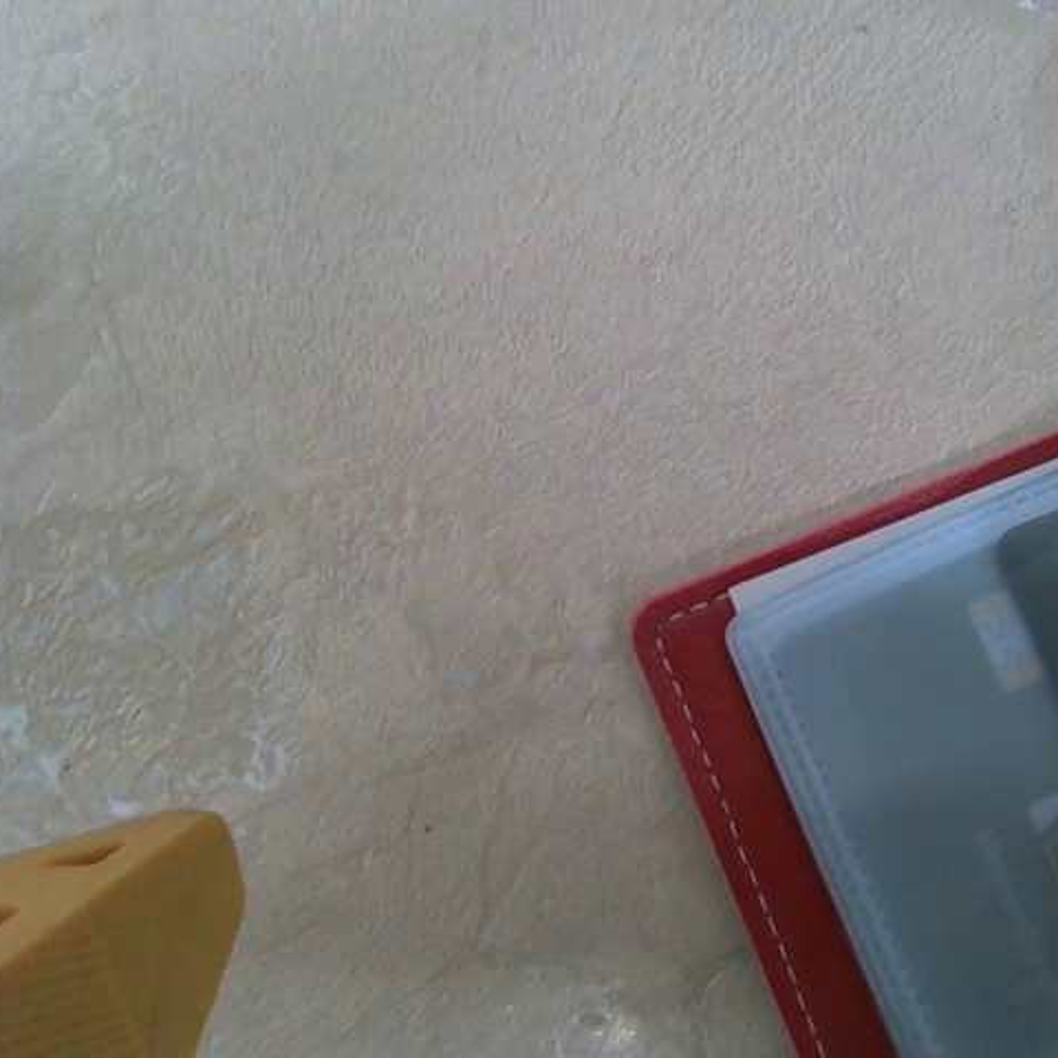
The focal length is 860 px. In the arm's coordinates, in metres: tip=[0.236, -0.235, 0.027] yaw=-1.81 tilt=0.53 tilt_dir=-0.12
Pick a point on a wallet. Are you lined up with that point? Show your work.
Wallet: at (834, 968)
Spot straight below the gripper: (660, 805)
Error right in the picture ≈ 0.021 m
Error up in the picture ≈ -0.018 m
Picture right, in the arm's axes = (cos(yaw), sin(yaw)) = (cos(-1.81), sin(-1.81)) = (-0.237, -0.972)
Picture up, in the arm's axes = (-sin(yaw), cos(yaw)) = (0.972, -0.237)
Move = error right * picture right + error up * picture up = 0.021 * (-0.237, -0.972) + (-0.018) * (0.972, -0.237) = (-0.022, -0.016) m
Target = tip + move = (0.236, -0.235) + (-0.022, -0.016) = (0.214, -0.251) m
Length of the move = sqrt((-0.022)^2 + (-0.016)^2) = 0.027 m
Lined up (within 0.02 m)? 0.027 >= 0.02, so no
